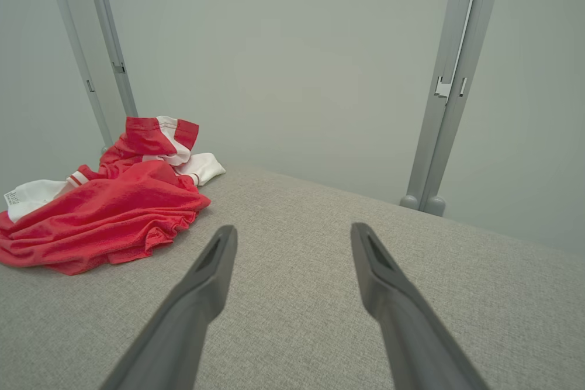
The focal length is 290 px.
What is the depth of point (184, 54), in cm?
78.8
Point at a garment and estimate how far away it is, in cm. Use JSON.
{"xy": [101, 216], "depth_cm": 31.0}
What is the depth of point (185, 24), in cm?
74.2
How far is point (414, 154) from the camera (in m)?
0.621
